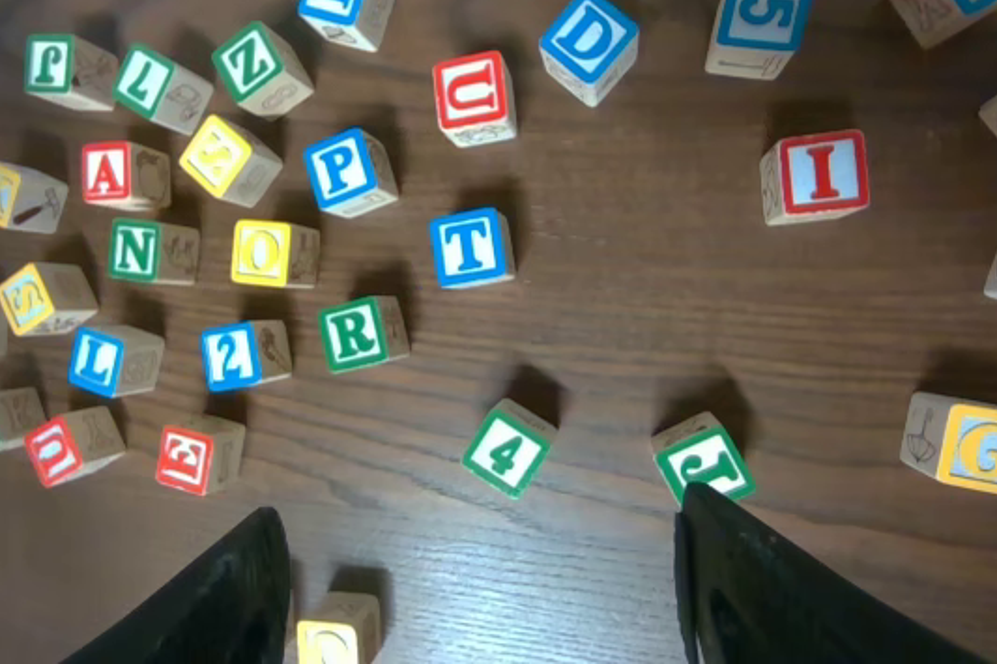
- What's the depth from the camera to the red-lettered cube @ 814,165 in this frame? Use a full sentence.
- The estimated depth of the red-lettered cube @ 814,165 from the camera is 22.8 centimeters.
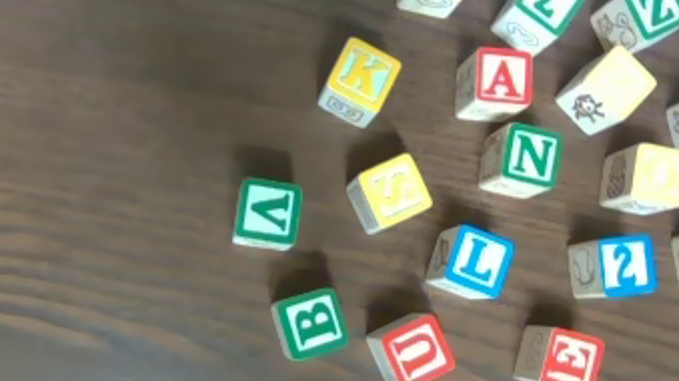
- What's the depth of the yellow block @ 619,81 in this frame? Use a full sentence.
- The estimated depth of the yellow block @ 619,81 from the camera is 34.0 centimeters.
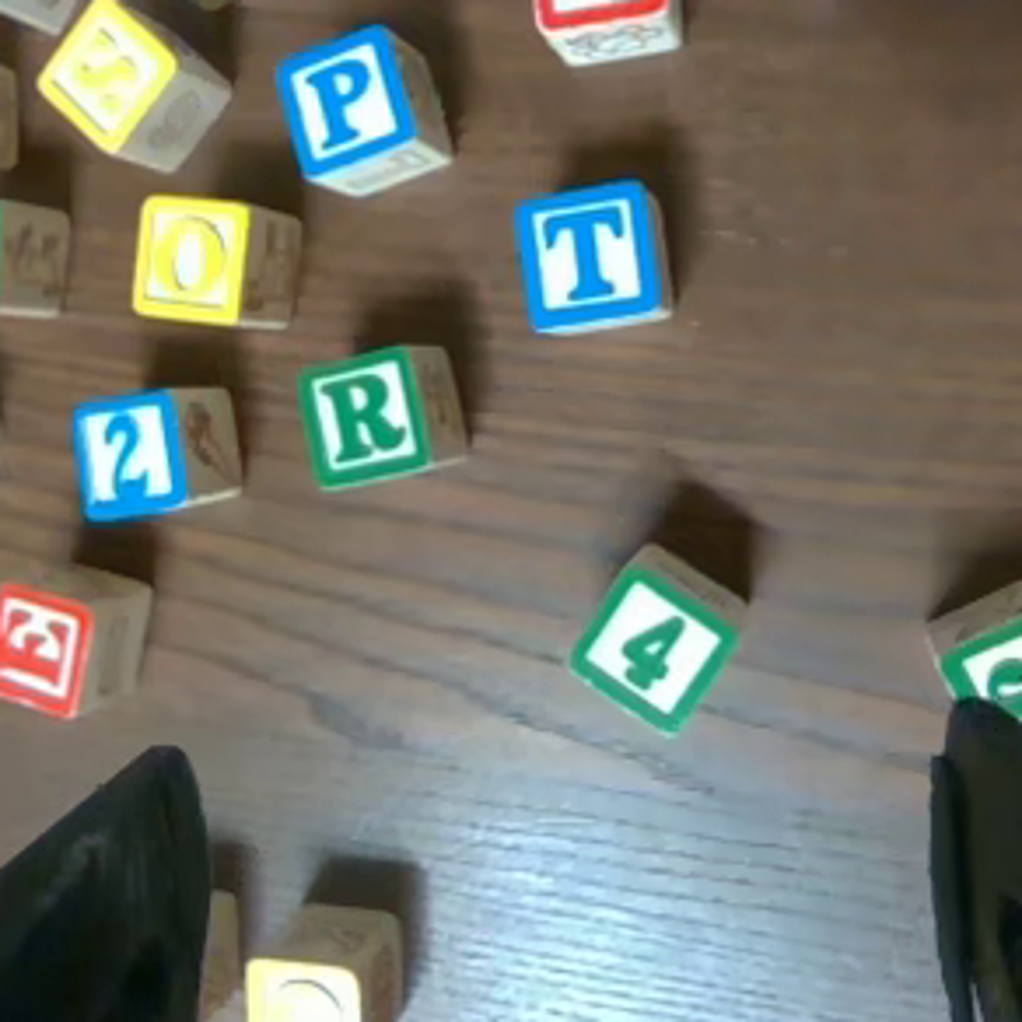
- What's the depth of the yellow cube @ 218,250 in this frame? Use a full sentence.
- The estimated depth of the yellow cube @ 218,250 from the camera is 27.9 centimeters.
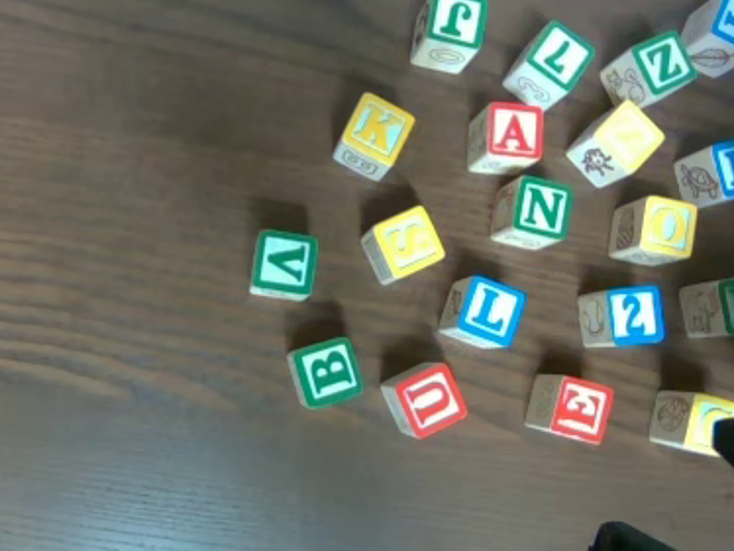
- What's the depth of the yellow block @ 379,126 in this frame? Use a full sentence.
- The estimated depth of the yellow block @ 379,126 from the camera is 32.9 centimeters.
